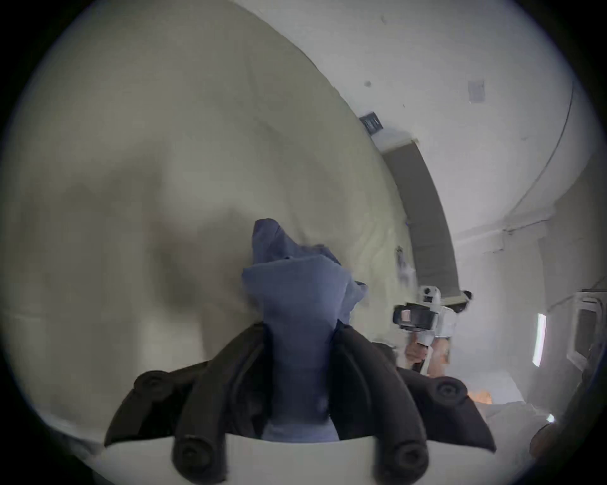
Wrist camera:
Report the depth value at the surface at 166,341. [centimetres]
Close to 8.3 centimetres.
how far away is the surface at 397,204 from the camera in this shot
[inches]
Approximately 37.5 inches.
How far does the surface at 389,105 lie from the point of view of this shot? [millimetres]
The camera is 855 millimetres from the surface at 389,105.
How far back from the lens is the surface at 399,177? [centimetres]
Roughly 110.2 centimetres.
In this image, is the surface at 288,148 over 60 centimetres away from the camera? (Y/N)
N
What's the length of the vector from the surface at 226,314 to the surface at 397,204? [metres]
Straight line: 1.066 metres.
